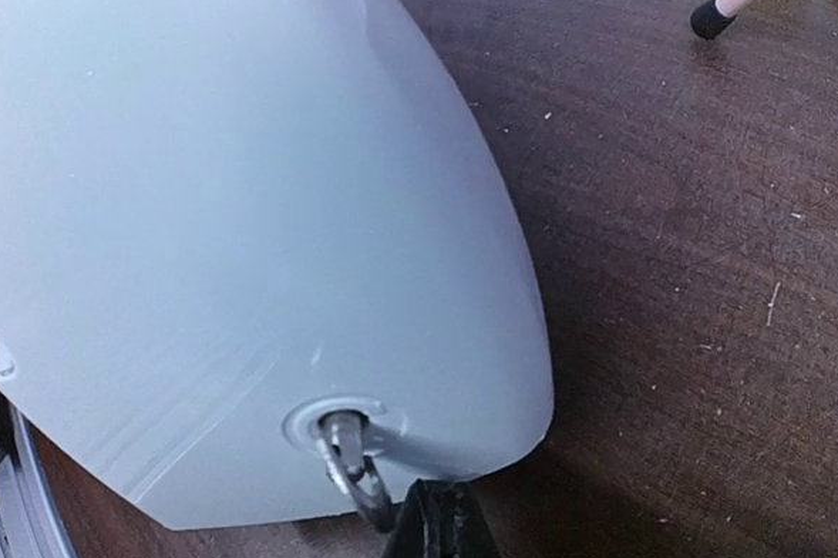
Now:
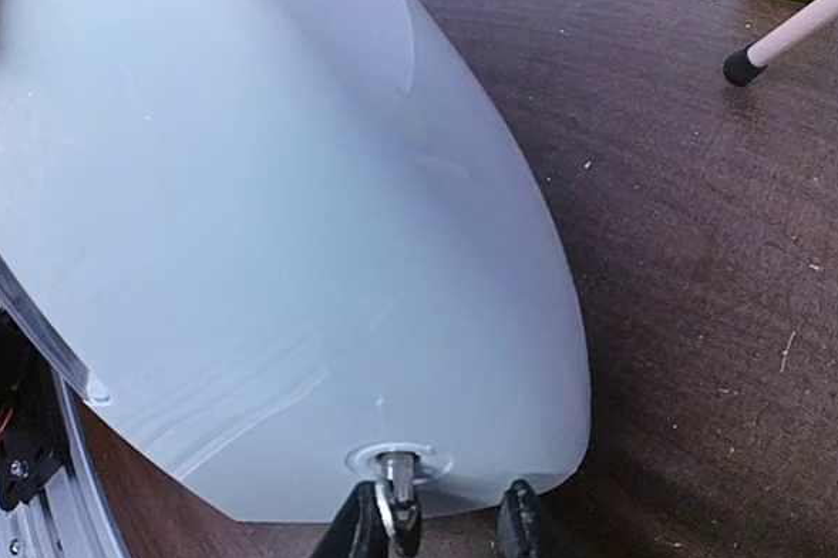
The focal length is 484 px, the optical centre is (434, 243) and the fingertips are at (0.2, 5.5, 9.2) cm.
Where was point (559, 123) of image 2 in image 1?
[518, 76]
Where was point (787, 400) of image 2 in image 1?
[776, 356]
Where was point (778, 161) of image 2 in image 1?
[752, 110]
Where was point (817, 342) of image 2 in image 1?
[805, 293]
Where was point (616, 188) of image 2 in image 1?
[579, 138]
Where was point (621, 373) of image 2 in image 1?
[590, 330]
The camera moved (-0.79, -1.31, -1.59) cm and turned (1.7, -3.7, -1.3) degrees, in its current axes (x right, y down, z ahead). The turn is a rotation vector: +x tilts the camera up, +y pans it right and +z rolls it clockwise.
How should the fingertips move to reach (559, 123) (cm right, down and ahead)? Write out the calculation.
Match in image 1: (518, 76)
Lens distortion: too large to triangulate
Depth by eye ≈ 25.9 cm
Right of the camera ≈ 7.0 cm
Down from the camera ≈ -6.7 cm
From the fingertips = (right, down, depth) − fingertips = (7.0, -6.7, 25.9) − (0.2, 5.5, 9.2) = (6.8, -12.2, 16.7) cm
Between the fingers? no
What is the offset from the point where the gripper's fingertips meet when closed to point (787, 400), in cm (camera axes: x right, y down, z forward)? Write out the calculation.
Match in image 1: (776, 356)
Lens distortion: too large to triangulate
Depth by eye ≈ 13.3 cm
Right of the camera ≈ 12.5 cm
Down from the camera ≈ 5.6 cm
From the fingertips = (right, down, depth) − fingertips = (12.5, 5.6, 13.3) − (0.2, 5.5, 9.2) = (12.3, 0.1, 4.1) cm
Between the fingers? no
